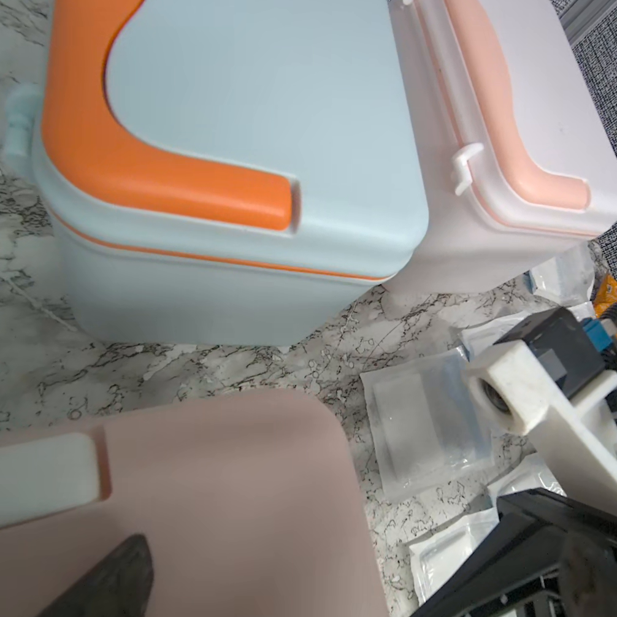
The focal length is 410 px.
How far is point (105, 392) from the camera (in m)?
0.227
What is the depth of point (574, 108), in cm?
27.2
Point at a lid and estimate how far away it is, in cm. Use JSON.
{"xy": [224, 114], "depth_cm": 13.5}
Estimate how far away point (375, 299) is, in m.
0.339
